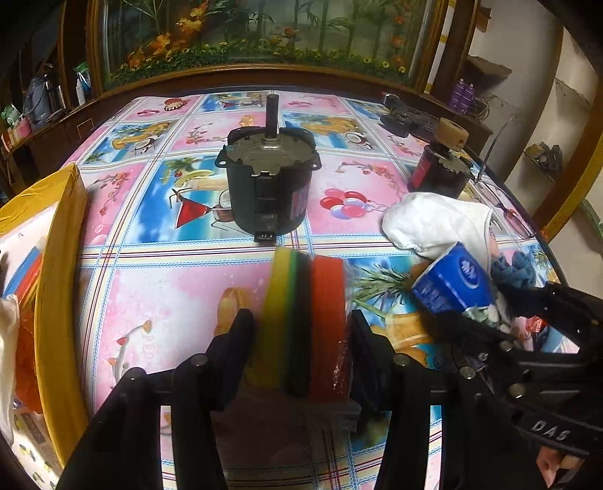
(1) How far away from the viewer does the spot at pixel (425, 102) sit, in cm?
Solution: 99.8 cm.
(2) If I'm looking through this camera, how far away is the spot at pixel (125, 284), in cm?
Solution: 12.8 cm.
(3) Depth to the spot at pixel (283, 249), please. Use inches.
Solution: 5.6 in.
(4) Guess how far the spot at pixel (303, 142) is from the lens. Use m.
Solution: 0.147 m.
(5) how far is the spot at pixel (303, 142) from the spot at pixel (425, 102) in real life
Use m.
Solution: 1.380 m.
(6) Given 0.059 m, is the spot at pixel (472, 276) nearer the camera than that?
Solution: No.
